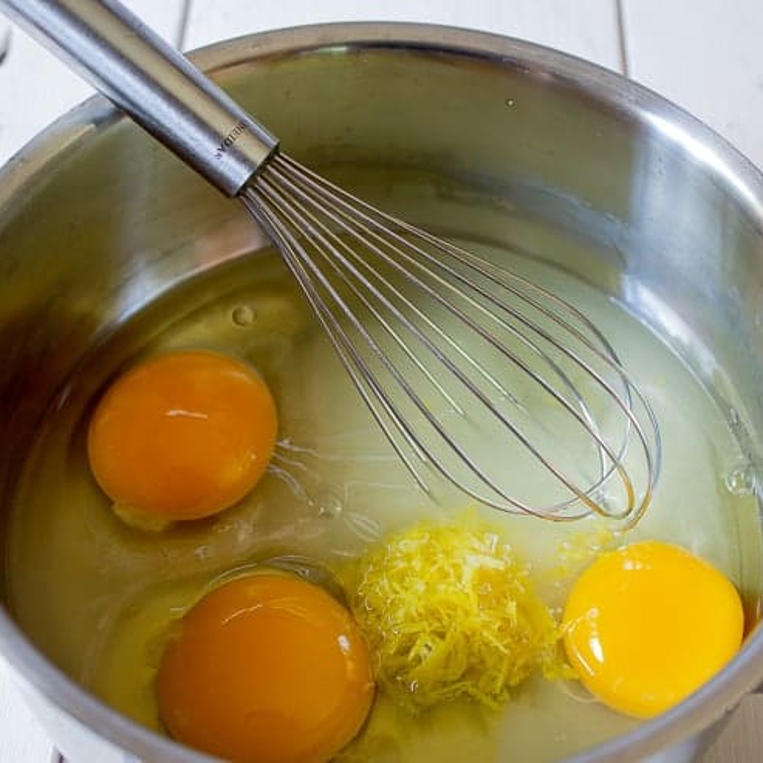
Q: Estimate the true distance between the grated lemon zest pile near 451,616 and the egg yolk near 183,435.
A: 65 millimetres.
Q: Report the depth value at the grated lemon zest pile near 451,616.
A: 336 millimetres.
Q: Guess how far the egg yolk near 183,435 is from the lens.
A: 356 millimetres.
